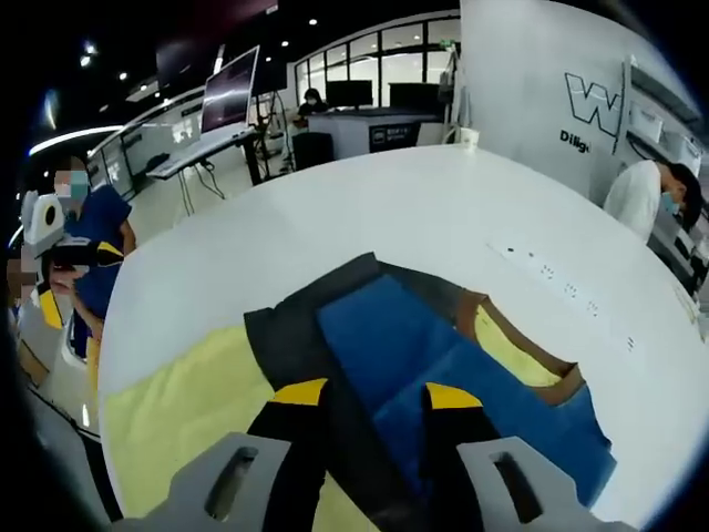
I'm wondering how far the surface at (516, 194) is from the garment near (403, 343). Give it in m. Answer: 0.496
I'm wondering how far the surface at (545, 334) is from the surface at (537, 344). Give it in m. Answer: 0.019
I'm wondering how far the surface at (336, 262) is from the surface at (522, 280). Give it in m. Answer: 0.232
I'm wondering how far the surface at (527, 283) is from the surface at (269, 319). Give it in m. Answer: 0.293
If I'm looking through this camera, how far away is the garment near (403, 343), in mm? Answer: 175
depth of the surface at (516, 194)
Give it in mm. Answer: 446
